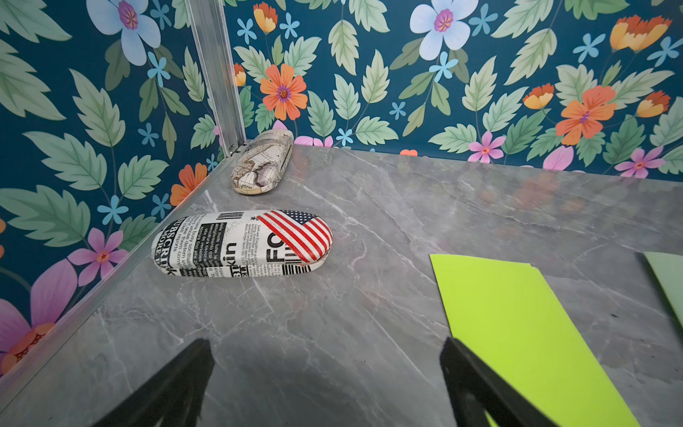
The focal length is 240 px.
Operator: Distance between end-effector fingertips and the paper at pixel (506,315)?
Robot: 19.7 cm
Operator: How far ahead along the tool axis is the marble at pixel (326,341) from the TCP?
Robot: 6.5 cm
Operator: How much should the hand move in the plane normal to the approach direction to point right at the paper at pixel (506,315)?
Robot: 15.6 cm right, 8.2 cm down
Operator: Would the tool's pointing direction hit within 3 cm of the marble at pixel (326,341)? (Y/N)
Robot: N
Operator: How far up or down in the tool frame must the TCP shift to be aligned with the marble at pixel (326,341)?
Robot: 8.2 cm down
